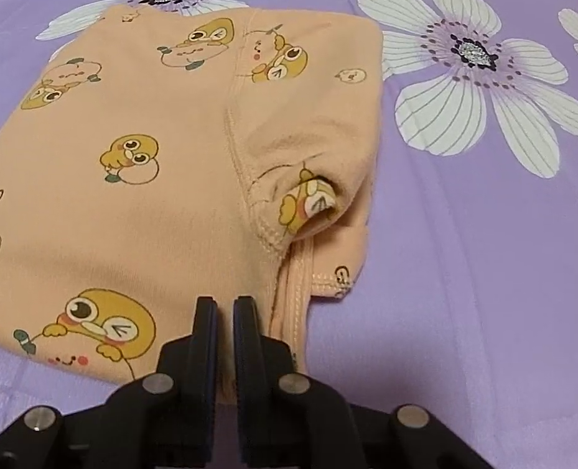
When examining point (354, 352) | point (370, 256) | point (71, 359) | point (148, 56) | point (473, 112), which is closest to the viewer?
point (71, 359)

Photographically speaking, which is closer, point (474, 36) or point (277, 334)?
point (277, 334)

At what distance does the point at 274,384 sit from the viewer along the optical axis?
3.25 inches

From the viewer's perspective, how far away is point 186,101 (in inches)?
6.51

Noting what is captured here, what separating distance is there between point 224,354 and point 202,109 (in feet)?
0.350

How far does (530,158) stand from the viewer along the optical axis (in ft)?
0.643

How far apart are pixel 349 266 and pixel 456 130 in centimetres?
12.2

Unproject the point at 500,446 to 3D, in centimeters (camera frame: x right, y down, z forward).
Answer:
(8.1, 7.7, 10.9)

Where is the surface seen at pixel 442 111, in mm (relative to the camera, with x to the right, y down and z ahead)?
(96, -73, 212)

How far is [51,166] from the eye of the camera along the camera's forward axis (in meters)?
0.136

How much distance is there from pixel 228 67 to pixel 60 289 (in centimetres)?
13.6

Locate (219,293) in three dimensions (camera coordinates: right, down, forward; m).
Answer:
(-0.022, 0.019, 0.121)

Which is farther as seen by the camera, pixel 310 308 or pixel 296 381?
pixel 310 308

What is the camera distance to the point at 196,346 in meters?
0.092

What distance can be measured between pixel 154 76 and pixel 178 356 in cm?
15.1

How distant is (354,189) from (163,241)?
0.219ft

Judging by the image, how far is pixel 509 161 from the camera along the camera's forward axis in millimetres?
193

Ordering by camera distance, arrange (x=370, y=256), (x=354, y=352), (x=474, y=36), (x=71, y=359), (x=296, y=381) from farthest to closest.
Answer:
(x=474, y=36), (x=370, y=256), (x=354, y=352), (x=71, y=359), (x=296, y=381)

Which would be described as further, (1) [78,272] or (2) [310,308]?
(2) [310,308]

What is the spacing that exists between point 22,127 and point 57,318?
10.8 cm

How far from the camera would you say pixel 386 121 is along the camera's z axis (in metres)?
0.200

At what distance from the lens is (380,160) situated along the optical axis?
0.183 meters

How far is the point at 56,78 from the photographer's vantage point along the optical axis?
0.570 feet
